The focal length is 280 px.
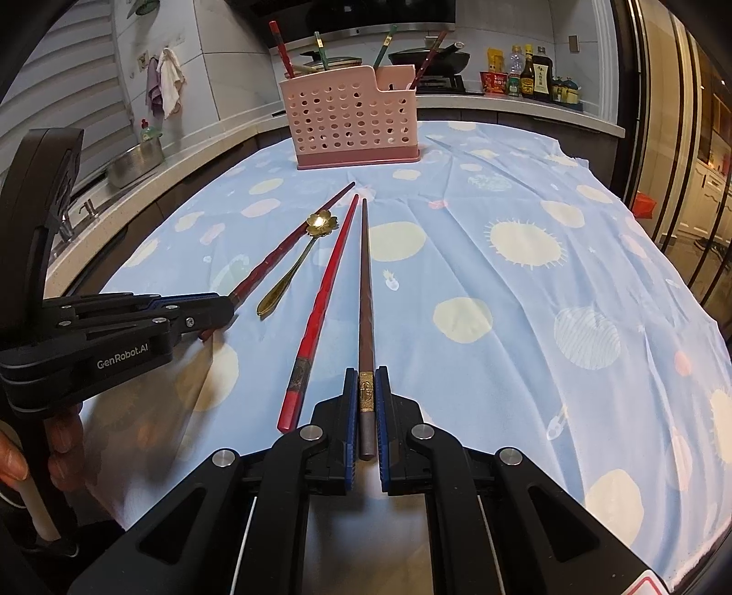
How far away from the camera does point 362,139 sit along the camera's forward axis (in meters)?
0.338

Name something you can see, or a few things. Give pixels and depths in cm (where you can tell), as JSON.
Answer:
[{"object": "brown chopstick", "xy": [364, 283], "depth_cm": 17.5}, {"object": "pan", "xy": [450, 64]}, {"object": "bright red chopstick", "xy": [320, 311], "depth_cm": 16.7}, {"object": "spoon", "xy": [293, 270], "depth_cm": 20.3}]

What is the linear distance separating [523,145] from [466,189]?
0.280 meters

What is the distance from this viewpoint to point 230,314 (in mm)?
165

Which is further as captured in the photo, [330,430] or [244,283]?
[244,283]

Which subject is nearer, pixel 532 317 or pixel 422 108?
pixel 532 317

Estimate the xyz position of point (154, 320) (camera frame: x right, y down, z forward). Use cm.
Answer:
(-8.8, 0.5, 9.3)

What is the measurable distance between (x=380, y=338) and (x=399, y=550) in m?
0.105

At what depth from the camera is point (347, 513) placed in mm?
90

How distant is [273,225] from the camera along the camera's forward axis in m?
0.259

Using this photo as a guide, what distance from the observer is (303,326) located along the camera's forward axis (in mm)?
162

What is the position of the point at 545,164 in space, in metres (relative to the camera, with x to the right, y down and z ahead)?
(0.269, -0.217, 0.327)

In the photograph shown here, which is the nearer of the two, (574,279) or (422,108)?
(574,279)

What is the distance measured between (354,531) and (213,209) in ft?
1.277

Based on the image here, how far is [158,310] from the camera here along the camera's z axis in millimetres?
109

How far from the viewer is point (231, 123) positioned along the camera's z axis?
0.805 metres

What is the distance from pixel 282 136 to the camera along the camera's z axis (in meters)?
0.802

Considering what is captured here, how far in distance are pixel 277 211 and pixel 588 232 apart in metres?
0.314
